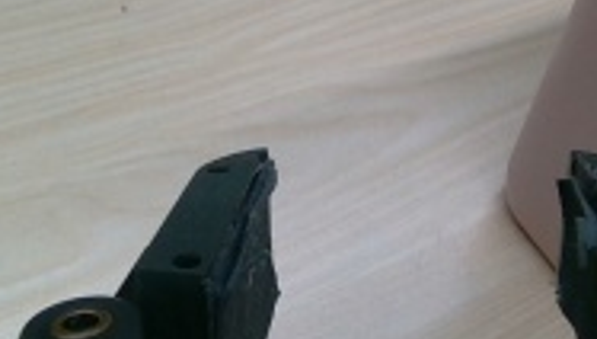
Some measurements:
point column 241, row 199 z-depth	8.9 cm
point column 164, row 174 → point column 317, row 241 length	5.7 cm
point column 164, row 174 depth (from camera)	23.6 cm
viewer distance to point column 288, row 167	24.0 cm
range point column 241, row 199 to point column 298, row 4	21.7 cm
